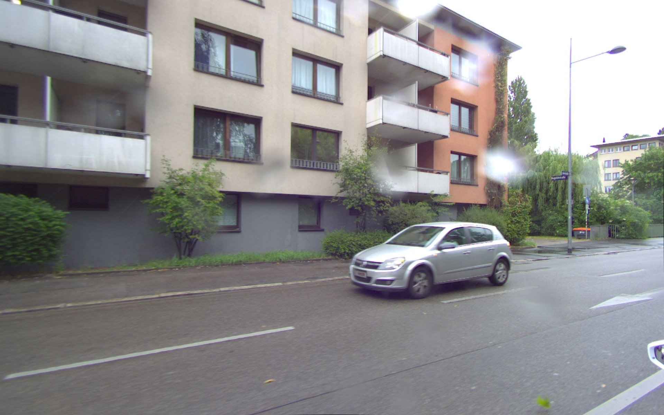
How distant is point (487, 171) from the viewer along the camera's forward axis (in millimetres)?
19941

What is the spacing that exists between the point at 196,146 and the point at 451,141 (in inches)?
515

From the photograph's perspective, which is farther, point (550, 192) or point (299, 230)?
point (550, 192)

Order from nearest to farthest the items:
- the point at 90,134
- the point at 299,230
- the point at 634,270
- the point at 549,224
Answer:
the point at 90,134 < the point at 634,270 < the point at 299,230 < the point at 549,224

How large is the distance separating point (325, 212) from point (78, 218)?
831 centimetres

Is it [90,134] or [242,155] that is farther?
[242,155]

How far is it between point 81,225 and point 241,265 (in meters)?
4.67

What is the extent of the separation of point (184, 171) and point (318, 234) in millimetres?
5690

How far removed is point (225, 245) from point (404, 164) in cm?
819

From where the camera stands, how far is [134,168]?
9.32m

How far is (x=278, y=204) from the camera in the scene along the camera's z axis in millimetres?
13129

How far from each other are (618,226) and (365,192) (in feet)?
78.1

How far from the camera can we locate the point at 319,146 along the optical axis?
17.5 meters

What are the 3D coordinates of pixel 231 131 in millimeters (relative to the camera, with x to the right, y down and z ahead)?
(-3703, -2716, 12214)

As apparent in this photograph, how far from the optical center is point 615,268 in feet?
33.7

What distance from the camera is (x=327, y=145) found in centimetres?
1692

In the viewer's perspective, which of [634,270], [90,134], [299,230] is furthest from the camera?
[299,230]

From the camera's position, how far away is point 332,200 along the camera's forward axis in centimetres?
1440

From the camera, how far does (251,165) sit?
476 inches

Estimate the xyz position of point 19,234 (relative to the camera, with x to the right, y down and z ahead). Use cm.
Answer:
(-723, 55, 781)

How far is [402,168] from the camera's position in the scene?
14916 millimetres

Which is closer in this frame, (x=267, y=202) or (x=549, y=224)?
(x=267, y=202)

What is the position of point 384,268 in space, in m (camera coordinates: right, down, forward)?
(1.00, 1.11, 6.75)
